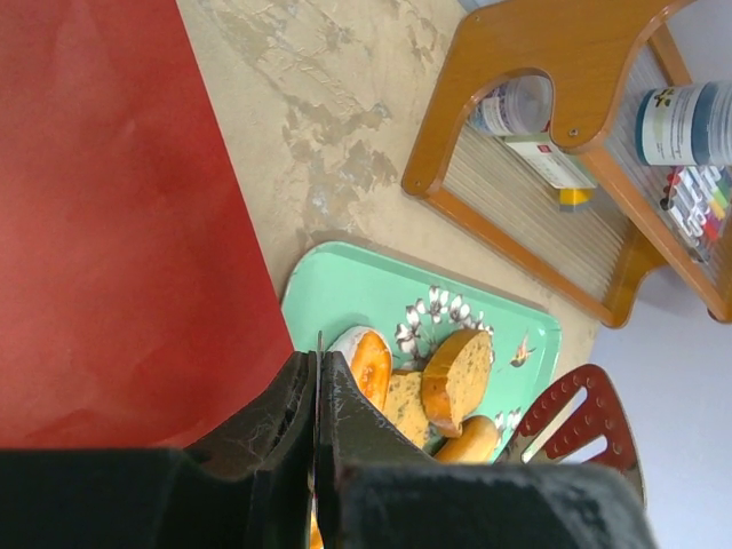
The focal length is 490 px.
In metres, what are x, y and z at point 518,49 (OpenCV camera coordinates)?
(0.127, -0.187, 0.416)

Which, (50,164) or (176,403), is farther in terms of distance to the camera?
(176,403)

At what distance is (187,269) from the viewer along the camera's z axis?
0.899 ft

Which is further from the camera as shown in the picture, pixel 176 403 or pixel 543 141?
pixel 543 141

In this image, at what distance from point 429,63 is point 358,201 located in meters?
0.152

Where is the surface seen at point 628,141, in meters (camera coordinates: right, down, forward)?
(0.217, -0.110, 0.415)

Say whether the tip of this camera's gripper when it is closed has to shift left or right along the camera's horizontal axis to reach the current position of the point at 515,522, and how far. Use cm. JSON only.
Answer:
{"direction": "right", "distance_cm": 2.3}

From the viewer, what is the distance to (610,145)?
394mm

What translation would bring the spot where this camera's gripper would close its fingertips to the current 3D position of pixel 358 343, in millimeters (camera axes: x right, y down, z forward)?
(7, 33, 270)

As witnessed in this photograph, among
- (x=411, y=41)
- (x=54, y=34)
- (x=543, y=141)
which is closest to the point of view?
(x=54, y=34)

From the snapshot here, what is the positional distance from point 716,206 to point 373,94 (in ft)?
1.286

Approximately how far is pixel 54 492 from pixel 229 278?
0.269 meters

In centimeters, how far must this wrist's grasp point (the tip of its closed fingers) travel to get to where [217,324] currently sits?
16.1

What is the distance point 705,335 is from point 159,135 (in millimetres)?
761

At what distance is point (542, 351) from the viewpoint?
2.221 ft

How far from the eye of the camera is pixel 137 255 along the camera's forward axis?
10.10 inches

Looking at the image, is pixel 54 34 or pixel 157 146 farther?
pixel 157 146

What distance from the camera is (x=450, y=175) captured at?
0.492 meters

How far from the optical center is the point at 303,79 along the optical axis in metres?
0.381

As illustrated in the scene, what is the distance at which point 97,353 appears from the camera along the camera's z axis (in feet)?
0.820

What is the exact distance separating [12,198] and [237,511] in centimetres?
23.8

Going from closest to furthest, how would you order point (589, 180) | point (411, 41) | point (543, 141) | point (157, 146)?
point (157, 146) < point (411, 41) < point (543, 141) < point (589, 180)

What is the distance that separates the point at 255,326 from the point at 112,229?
0.334 feet

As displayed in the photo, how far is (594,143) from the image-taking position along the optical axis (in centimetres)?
34.7

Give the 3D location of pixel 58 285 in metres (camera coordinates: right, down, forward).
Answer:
(-0.152, 0.005, 0.235)

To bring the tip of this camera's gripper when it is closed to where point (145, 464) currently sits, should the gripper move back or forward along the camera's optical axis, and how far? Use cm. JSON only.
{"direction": "back", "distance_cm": 11.6}

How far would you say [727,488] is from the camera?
636mm
